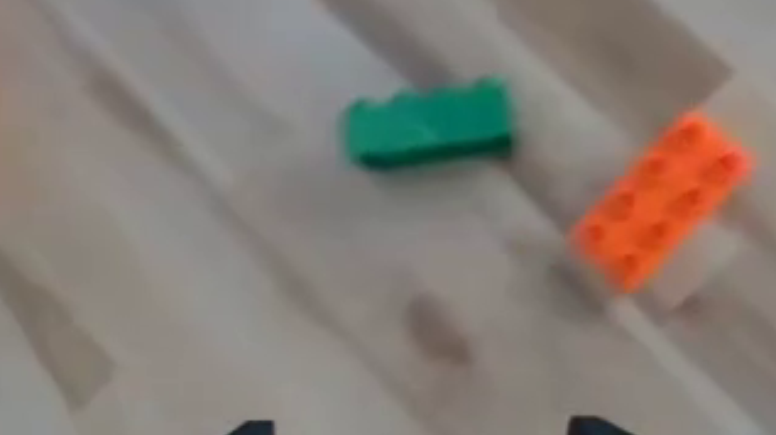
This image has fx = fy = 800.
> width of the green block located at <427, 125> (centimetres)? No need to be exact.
3 cm
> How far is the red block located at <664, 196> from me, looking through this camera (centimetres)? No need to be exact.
29 cm
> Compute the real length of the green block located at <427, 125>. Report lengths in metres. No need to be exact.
0.07 m
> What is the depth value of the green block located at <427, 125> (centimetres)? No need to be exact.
31 cm
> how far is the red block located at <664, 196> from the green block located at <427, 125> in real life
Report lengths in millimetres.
92 mm
